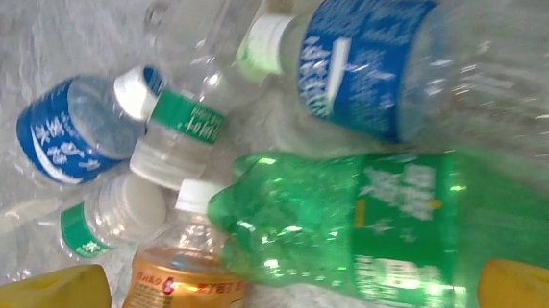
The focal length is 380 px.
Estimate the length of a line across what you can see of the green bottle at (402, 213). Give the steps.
Actual size ≈ 5.5 cm
Opposite edges: (387, 304), (412, 155)
Size in pixels = √((412 - 387)² + (304 - 155)²) = 151 px
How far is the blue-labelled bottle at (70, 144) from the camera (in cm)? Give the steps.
Actual size ≈ 6.0 cm
Opposite edges: (38, 98), (93, 178)
Size in pixels = √((93 - 38)² + (178 - 98)²) = 97 px
Distance = focal length × actual size / size in pixels = 380 × 6.0 / 97 = 23.5 cm
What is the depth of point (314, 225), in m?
0.14
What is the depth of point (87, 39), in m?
0.33
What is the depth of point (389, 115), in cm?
14.5
